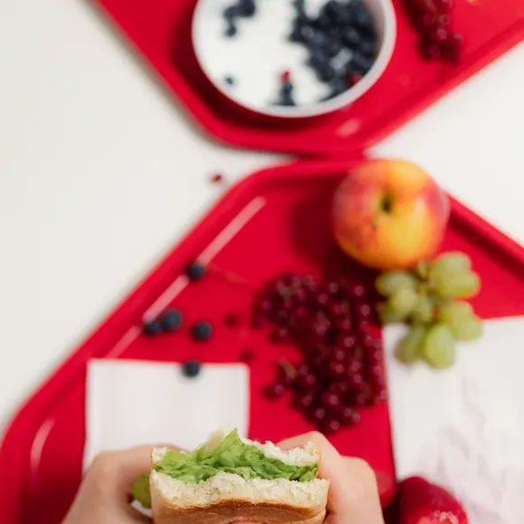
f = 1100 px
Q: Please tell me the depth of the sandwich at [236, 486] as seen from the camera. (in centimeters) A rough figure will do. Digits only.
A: 57
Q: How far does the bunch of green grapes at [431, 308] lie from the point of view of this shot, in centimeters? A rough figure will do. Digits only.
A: 72
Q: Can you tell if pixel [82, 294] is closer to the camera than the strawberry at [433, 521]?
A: No.
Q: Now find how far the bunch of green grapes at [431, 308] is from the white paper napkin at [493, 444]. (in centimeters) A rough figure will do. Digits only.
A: 10
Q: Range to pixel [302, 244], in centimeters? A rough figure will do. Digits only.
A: 77
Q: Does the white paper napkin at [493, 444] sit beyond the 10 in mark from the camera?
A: Yes.
